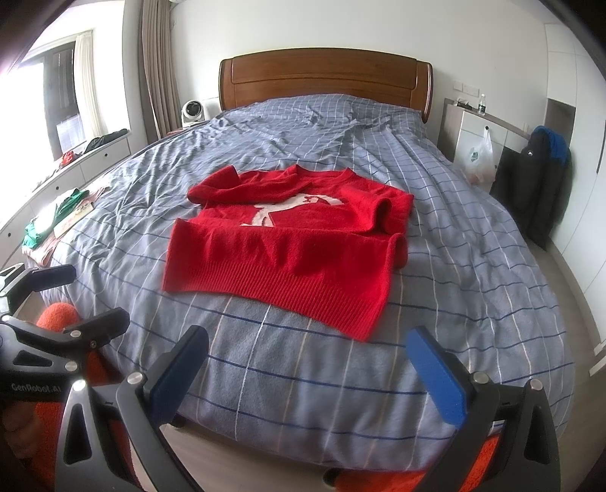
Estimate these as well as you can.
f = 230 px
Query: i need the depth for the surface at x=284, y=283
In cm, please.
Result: 27.0 centimetres
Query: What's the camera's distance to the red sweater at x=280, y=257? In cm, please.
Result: 28.5 centimetres
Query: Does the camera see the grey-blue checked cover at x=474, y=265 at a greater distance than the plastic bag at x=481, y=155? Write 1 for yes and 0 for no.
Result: 0
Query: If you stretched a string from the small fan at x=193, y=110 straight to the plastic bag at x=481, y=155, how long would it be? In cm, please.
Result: 250.9 centimetres
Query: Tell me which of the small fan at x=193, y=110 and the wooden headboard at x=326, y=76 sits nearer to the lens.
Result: the wooden headboard
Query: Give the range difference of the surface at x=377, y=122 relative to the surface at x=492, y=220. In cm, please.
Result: 79.6 centimetres
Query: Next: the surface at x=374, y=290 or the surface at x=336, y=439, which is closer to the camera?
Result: the surface at x=336, y=439
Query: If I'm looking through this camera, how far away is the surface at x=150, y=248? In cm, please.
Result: 32.4 centimetres
